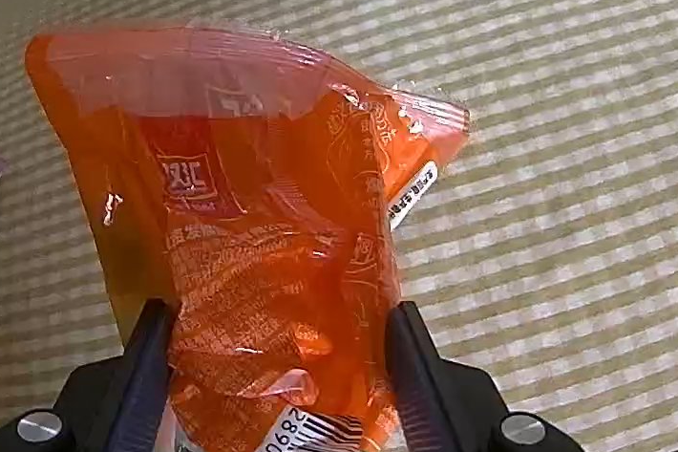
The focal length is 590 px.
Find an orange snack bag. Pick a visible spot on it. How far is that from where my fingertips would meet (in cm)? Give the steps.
Where the fingertips would meet: at (282, 335), depth ≈ 12.9 cm
Orange snack bag: at (242, 169), depth ≈ 11.8 cm
Ahead = object depth - fingertip depth = 11.8 - 12.9 = -1.1 cm
Right of the fingertips ≈ -0.8 cm
Down from the fingertips ≈ -3.7 cm
Total distance = sqrt(ahead^2 + right^2 + down^2) = sqrt((-1.1)^2 + (-0.8)^2 + (-3.7)^2) = 3.9 cm
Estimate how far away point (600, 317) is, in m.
0.17
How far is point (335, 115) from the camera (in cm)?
12.0
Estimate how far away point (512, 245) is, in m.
0.19
